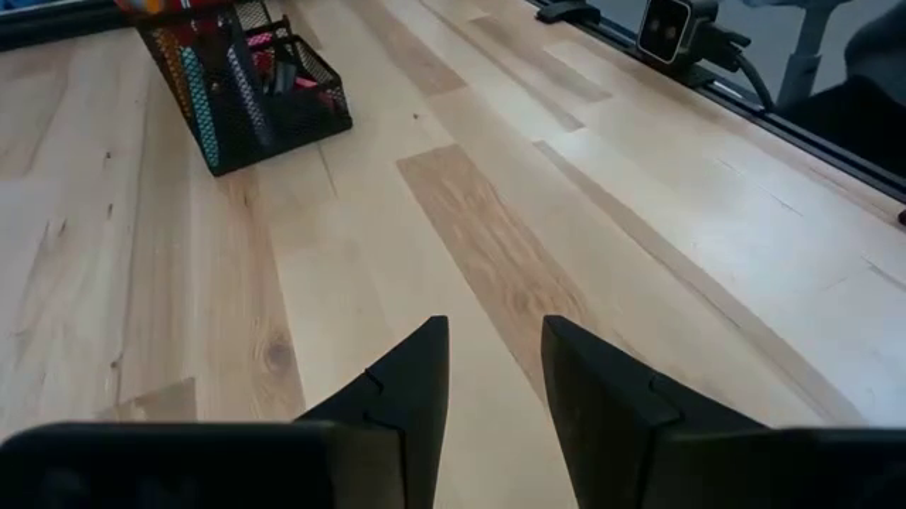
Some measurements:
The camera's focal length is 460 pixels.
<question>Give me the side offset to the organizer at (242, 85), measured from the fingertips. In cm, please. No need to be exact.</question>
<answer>15 left</answer>
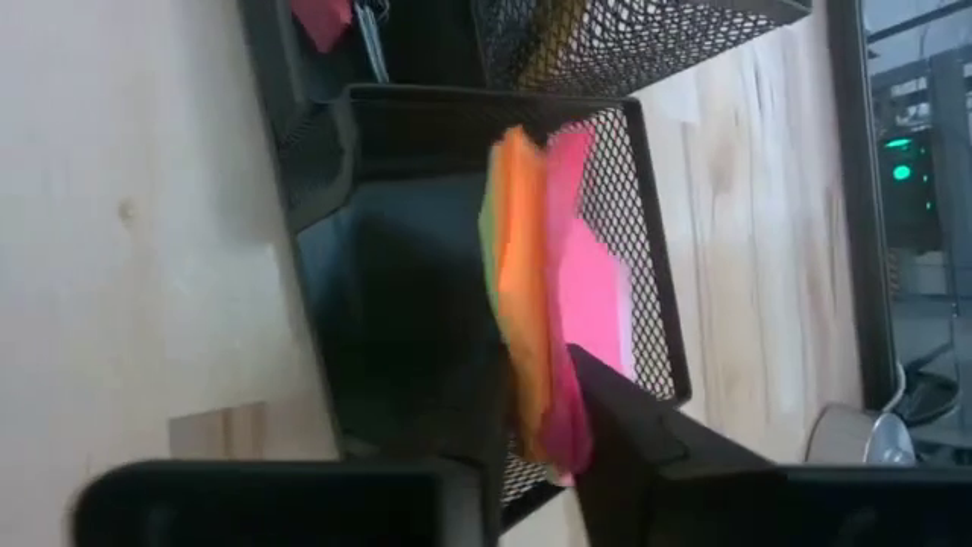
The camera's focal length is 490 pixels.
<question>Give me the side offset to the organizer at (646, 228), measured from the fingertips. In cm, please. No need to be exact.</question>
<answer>4 right</answer>
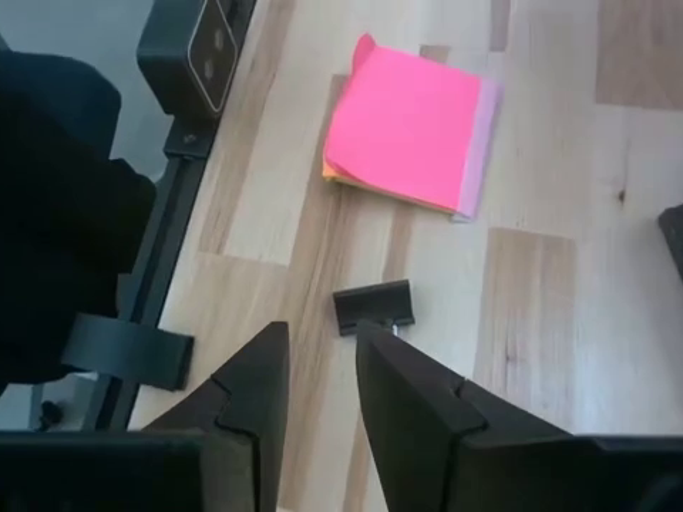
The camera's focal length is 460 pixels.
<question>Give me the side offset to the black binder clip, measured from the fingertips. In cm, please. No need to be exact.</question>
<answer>3 right</answer>
